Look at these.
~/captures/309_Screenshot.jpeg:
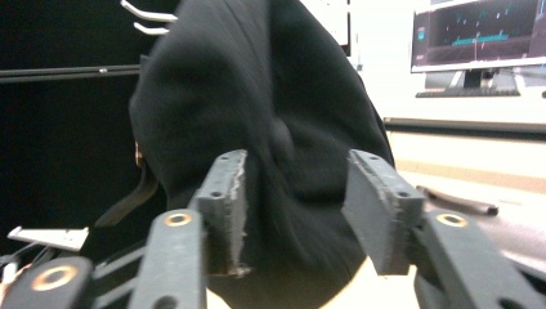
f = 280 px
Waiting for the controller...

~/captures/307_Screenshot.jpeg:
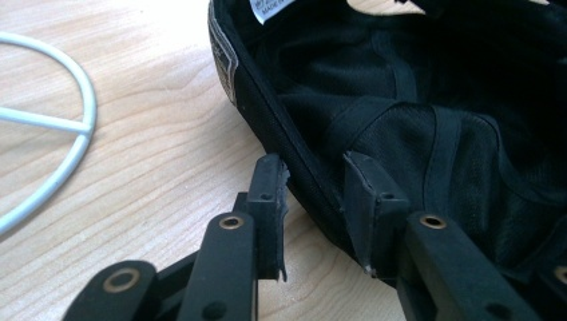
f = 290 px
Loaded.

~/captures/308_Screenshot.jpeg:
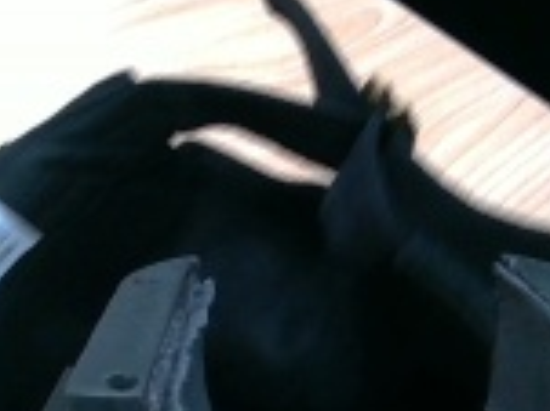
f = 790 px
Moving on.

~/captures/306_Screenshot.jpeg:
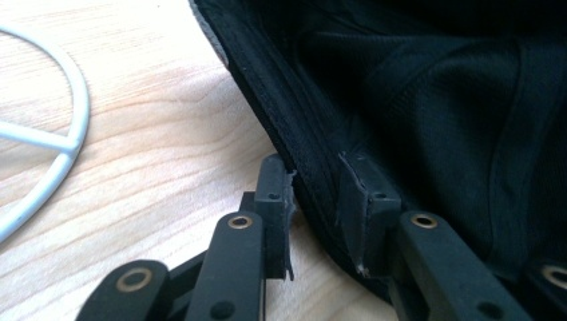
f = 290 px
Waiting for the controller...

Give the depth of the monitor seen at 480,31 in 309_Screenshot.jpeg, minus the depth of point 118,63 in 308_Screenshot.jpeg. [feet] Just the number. 3.2
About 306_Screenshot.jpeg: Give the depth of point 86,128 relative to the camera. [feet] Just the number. 0.4
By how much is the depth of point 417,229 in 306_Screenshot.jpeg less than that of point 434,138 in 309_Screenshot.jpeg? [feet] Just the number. 3.7
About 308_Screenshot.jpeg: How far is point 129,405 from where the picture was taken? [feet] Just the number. 0.2
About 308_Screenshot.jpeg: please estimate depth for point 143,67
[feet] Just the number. 1.2
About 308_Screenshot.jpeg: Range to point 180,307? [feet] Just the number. 0.3
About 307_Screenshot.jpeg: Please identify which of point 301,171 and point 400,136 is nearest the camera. point 301,171
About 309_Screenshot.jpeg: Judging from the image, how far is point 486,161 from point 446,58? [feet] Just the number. 2.0
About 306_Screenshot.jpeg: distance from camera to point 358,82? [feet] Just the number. 0.4
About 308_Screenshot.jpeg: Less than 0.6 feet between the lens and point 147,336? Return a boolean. True
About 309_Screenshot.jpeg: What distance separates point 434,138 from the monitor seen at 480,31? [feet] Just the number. 2.0
